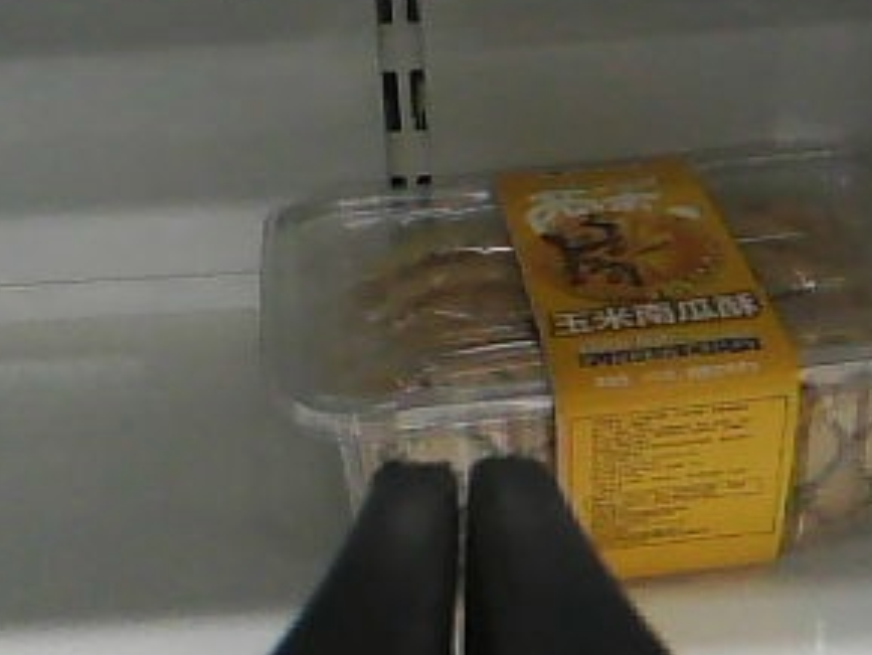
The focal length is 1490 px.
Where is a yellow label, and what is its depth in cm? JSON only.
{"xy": [671, 351], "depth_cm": 44.1}
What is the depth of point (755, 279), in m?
0.478
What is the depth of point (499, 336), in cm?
46.2
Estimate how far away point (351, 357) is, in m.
0.464
